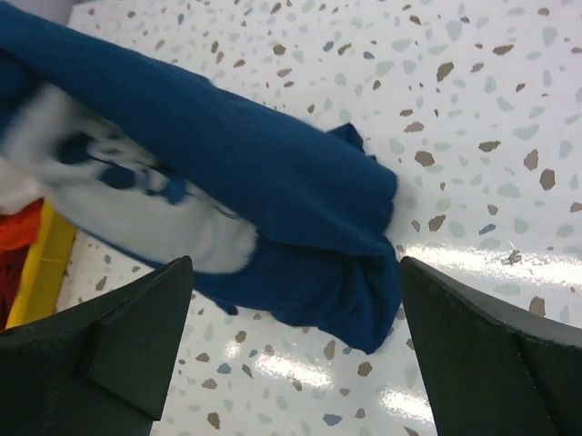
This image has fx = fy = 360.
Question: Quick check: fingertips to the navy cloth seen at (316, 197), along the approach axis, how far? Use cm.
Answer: Around 12.4 cm.

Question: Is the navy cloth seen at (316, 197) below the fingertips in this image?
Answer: No.

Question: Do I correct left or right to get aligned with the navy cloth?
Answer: Right.

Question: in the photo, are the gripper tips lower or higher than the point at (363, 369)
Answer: Higher.

